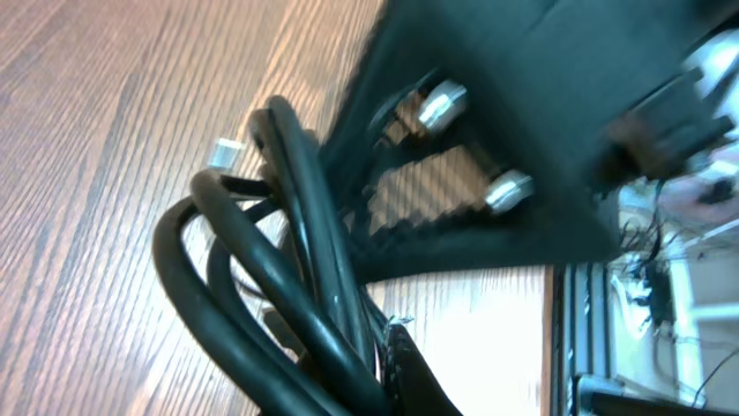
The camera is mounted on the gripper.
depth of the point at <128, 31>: 39.5 cm.
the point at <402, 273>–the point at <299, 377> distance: 4.2 cm.
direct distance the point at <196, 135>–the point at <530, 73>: 37.1 cm.
